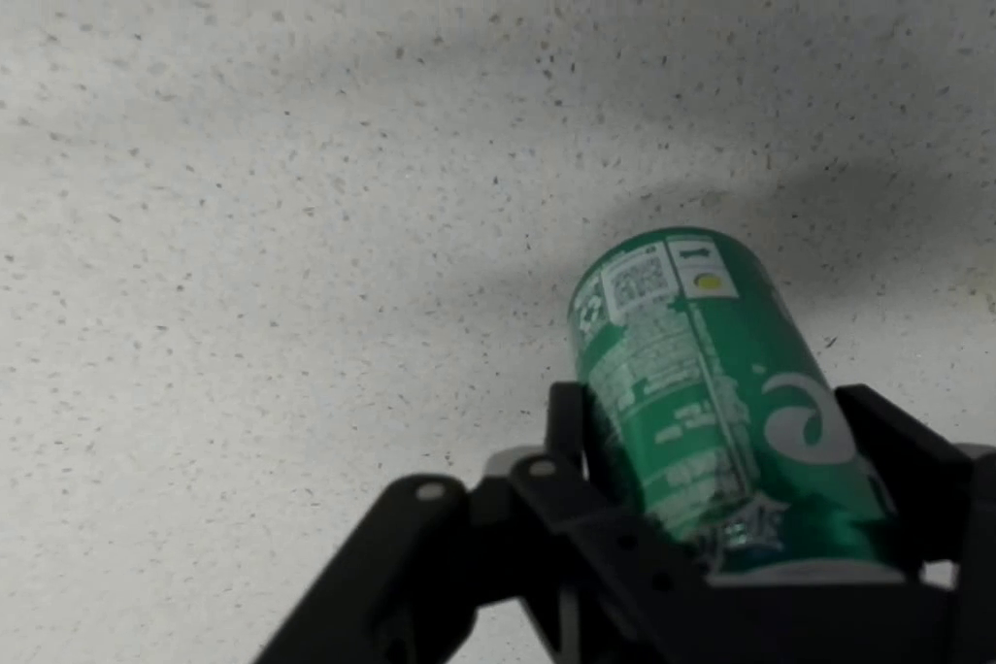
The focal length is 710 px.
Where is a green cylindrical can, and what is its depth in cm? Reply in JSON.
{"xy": [741, 467], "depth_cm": 12.5}
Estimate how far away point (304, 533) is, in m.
0.341
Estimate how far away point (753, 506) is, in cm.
12.1
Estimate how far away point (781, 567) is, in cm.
11.5
